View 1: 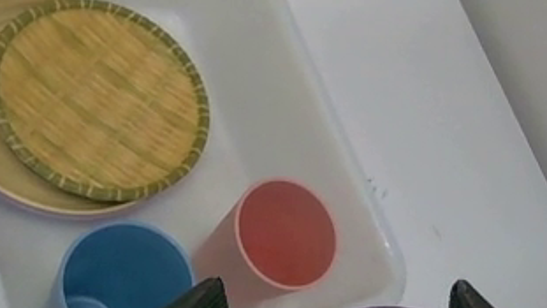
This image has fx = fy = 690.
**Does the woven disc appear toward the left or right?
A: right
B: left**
B

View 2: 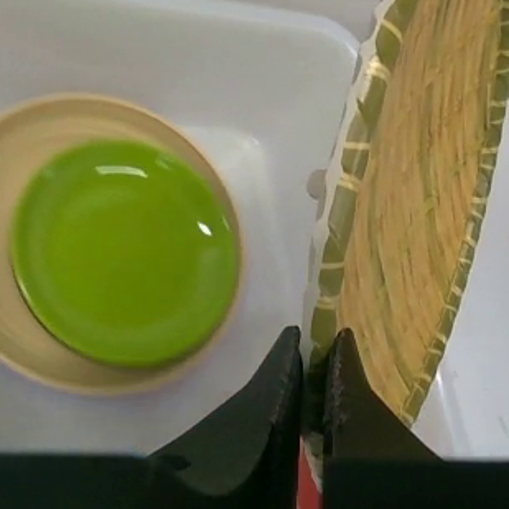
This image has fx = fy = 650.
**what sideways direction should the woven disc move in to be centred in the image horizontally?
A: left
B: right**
A

